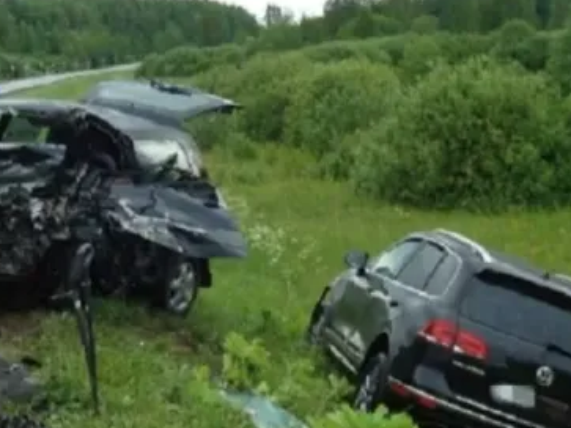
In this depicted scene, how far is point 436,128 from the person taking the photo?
2866cm

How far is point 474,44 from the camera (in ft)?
205

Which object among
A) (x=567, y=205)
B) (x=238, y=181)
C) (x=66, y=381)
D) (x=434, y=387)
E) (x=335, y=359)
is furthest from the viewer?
(x=238, y=181)

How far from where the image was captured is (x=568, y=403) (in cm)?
1023

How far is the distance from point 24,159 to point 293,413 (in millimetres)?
3745

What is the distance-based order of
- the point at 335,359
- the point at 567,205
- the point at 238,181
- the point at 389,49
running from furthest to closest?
the point at 389,49 → the point at 238,181 → the point at 567,205 → the point at 335,359

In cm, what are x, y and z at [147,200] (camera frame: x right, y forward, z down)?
(-112, 1125, -11)

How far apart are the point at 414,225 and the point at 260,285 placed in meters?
8.32

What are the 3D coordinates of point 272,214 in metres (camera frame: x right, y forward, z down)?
(-0.24, 26.92, 0.02)

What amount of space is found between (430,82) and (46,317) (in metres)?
19.1

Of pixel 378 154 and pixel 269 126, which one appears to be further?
pixel 269 126

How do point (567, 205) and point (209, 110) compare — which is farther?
point (567, 205)

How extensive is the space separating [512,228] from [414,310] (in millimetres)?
14136

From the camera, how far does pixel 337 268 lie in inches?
789

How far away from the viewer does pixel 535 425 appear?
10208 millimetres

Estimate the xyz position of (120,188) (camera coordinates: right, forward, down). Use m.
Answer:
(-1.35, 11.39, -0.21)

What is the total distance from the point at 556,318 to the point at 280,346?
3450mm

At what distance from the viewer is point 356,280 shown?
12.6 meters

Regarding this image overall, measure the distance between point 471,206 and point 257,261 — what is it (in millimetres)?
8996

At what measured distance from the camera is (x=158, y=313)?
12012 mm

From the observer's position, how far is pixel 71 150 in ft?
38.3

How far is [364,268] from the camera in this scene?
12649mm

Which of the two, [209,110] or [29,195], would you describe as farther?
[209,110]
